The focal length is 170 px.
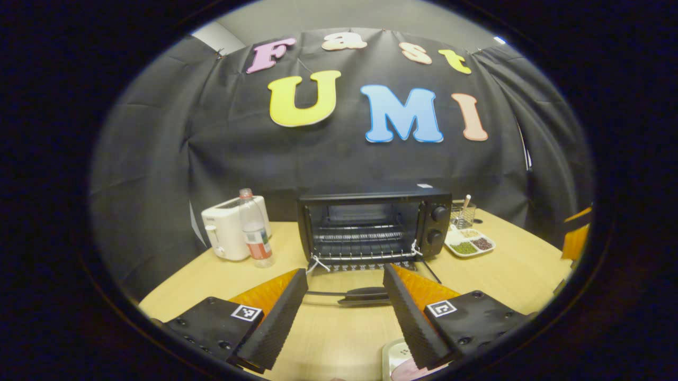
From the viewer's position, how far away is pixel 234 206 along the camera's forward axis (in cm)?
46.3

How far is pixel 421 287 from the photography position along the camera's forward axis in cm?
9.3

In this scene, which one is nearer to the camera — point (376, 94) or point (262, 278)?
point (262, 278)

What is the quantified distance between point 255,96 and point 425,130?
84.0 cm

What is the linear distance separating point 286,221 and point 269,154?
36.1 centimetres

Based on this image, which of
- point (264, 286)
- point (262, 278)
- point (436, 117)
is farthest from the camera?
point (436, 117)

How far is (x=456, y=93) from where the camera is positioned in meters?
0.589

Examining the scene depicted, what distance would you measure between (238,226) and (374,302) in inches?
16.21

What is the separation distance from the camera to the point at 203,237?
744 mm

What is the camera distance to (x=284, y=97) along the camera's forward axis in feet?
2.108

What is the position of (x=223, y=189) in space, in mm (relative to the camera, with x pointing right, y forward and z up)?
(-585, 711, 25)

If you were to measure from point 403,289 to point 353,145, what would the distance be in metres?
0.658

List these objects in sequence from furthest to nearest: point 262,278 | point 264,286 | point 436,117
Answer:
point 436,117, point 262,278, point 264,286

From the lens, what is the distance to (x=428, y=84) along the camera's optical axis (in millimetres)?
600

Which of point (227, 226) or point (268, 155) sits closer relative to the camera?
point (227, 226)

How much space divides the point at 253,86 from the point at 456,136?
106.7cm

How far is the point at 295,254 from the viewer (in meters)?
0.489

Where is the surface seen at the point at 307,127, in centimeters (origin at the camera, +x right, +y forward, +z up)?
(-13.4, 65.5, 31.7)

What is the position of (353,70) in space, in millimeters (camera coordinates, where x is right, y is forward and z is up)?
(70, 615, 680)

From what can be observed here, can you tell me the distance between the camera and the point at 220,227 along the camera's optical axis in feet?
1.236

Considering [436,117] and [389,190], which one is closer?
[389,190]

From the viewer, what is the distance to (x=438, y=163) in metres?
0.654

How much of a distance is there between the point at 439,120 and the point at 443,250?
25.05 inches
